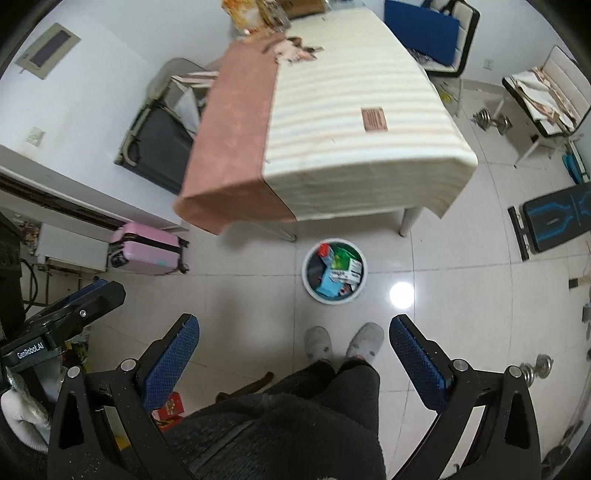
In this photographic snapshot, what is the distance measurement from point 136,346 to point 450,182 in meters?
2.36

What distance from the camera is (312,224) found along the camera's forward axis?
120.2cm

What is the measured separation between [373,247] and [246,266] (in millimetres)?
705

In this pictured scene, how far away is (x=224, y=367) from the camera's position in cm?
122.0

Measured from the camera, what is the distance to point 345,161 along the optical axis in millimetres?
430

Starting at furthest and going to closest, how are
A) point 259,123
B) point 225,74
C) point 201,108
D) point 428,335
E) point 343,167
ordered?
1. point 201,108
2. point 428,335
3. point 225,74
4. point 259,123
5. point 343,167

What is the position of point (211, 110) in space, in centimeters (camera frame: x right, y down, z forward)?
(-28.2, -48.1, 64.1)

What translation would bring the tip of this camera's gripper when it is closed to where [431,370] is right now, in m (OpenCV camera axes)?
(0.057, 0.014, -0.057)

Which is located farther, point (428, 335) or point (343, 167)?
point (428, 335)

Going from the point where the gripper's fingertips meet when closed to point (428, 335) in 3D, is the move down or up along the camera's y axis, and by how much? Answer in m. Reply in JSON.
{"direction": "down", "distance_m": 0.367}

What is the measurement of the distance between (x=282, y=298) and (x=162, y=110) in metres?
1.31

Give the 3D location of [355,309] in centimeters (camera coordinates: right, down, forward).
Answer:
(30.1, 28.6, 104.1)

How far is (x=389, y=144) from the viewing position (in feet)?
1.32

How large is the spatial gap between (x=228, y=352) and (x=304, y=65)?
1.44 meters

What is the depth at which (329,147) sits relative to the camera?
0.45 metres

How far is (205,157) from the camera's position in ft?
1.93

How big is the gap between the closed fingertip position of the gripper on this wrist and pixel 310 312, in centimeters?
102.6

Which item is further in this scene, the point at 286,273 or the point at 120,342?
the point at 120,342

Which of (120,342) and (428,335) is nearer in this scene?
(428,335)

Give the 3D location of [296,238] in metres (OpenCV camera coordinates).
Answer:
(0.016, -0.063, 1.218)

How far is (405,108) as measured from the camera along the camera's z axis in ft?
1.32

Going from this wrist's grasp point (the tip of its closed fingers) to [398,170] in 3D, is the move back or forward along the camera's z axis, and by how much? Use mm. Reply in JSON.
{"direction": "forward", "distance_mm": 295}

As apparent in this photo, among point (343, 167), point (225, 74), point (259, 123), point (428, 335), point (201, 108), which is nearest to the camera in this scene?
point (343, 167)

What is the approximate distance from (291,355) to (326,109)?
1.09 m

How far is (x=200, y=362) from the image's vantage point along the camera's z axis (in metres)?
1.29

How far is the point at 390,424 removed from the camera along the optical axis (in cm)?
83.7

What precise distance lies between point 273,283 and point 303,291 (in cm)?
17.4
